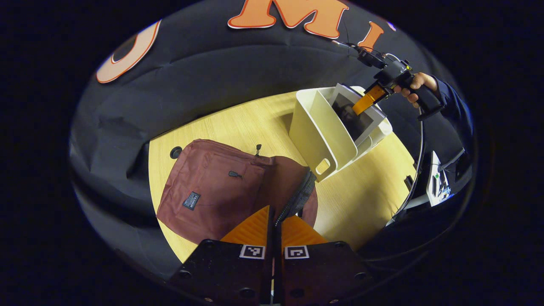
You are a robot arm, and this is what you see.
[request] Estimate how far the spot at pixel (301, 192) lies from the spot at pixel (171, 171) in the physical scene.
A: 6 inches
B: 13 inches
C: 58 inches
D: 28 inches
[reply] B
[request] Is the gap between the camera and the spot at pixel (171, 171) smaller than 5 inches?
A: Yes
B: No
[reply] B
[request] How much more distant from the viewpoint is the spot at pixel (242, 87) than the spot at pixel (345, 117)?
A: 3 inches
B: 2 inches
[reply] A
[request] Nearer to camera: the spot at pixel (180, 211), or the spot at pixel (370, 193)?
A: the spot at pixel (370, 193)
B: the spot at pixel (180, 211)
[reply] B
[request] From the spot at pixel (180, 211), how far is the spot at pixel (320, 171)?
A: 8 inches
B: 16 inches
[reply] B
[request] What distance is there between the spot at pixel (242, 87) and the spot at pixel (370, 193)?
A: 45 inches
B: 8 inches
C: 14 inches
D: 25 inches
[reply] D
